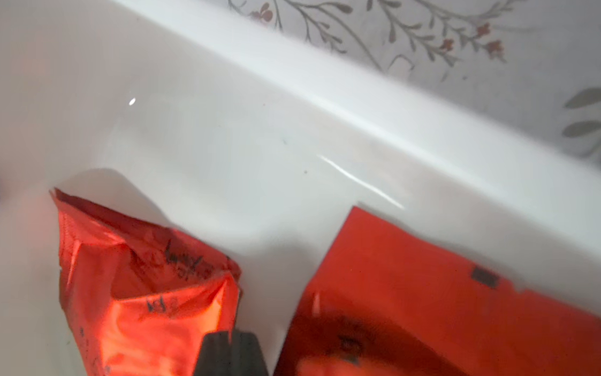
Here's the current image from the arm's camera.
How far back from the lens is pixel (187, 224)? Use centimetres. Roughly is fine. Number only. 15
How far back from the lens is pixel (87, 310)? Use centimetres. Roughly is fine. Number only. 13
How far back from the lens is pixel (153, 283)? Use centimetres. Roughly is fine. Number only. 13
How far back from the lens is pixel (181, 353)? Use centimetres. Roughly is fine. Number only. 12
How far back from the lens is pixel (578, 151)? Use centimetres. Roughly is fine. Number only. 11
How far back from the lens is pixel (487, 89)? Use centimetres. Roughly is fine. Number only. 12
